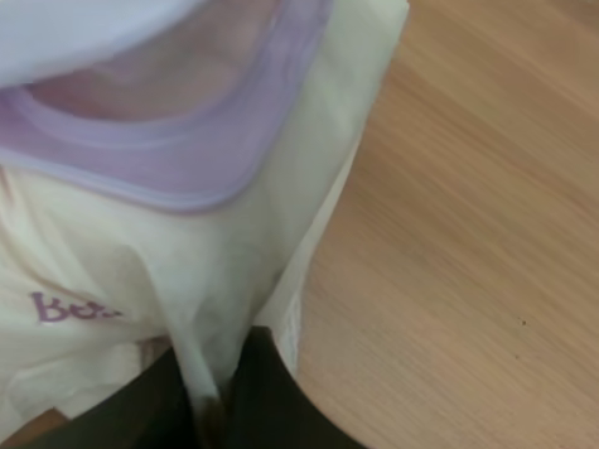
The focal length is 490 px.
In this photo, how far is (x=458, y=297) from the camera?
205mm

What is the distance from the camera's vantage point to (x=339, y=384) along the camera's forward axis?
16.7 centimetres

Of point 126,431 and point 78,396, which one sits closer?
point 126,431

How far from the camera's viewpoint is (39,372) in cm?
12.7

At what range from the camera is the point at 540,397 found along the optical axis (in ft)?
0.628

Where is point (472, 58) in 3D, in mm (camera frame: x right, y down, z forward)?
(111, -107, 317)

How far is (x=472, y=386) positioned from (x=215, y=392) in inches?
4.73

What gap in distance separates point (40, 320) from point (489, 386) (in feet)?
0.512

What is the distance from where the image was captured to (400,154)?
241mm

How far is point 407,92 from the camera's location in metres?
0.273

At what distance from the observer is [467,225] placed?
23.0 centimetres

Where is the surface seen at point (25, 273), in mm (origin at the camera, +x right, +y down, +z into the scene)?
(-68, 12, 119)

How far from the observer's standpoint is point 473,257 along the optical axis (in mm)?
220

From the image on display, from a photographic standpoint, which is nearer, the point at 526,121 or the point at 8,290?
the point at 8,290

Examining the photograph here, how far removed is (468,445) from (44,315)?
143 mm

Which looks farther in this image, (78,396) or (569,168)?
(569,168)

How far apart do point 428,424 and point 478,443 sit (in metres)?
0.020

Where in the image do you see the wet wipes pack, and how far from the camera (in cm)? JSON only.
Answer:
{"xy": [24, 239], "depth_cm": 11.8}
